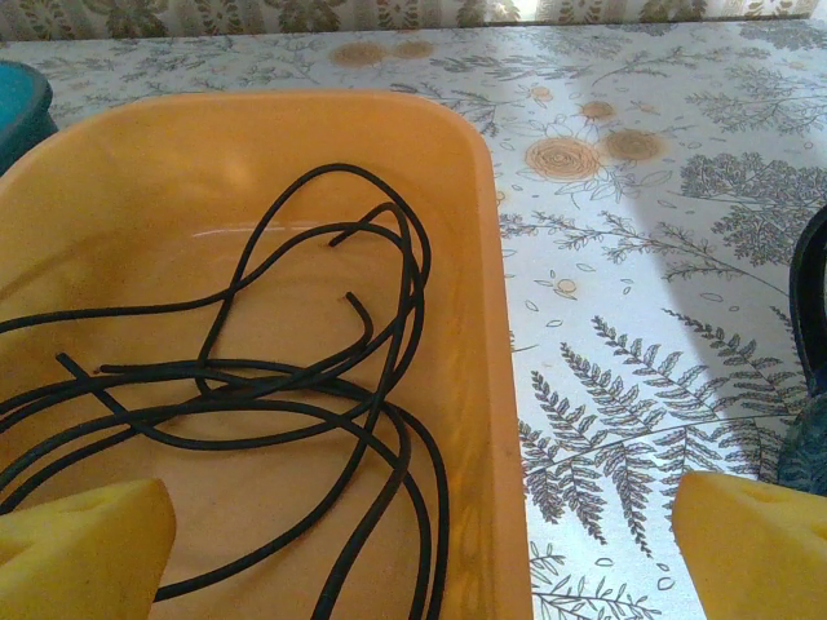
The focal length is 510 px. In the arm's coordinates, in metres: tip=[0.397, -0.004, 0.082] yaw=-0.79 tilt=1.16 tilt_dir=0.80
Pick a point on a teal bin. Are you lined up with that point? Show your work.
Teal bin: pixel (27, 123)
Where the gripper would land if it went straight down: (431, 581)
Offset right in the image ≈ -0.159 m
Offset up in the image ≈ 0.159 m
Image right, in the arm's axes = (cos(yaw), sin(yaw)) = (cos(-0.79), sin(-0.79)) = (0.704, -0.710)
Image up, in the arm's axes = (-sin(yaw), cos(yaw)) = (0.710, 0.704)
Move = offset right × image right + offset up × image up = -0.159 × (0.704, -0.710) + 0.159 × (0.710, 0.704) = (0.001, 0.225) m
New position = tip + move = (0.397, -0.004) + (0.001, 0.225) = (0.398, 0.221) m
Length of the move = √(0.001² + 0.225²) = 0.225 m
Lined up (within 0.02 m)? 0.225 ≥ 0.02, so no
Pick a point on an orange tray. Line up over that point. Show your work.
Orange tray: pixel (136, 206)
Where the gripper would land if it went straight down: (431, 581)
Offset right in the image ≈ -0.121 m
Offset up in the image ≈ 0.141 m
Image right, in the arm's axes = (cos(yaw), sin(yaw)) = (cos(-0.79), sin(-0.79)) = (0.704, -0.710)
Image up, in the arm's axes = (-sin(yaw), cos(yaw)) = (0.710, 0.704)
Move = offset right × image right + offset up × image up = -0.121 × (0.704, -0.710) + 0.141 × (0.710, 0.704) = (0.015, 0.185) m
New position = tip + move = (0.397, -0.004) + (0.015, 0.185) = (0.412, 0.181) m
Length of the move = √(0.015² + 0.185²) = 0.186 m
Lined up to begin with (within 0.02 m)? 0.186 ≥ 0.02, so no
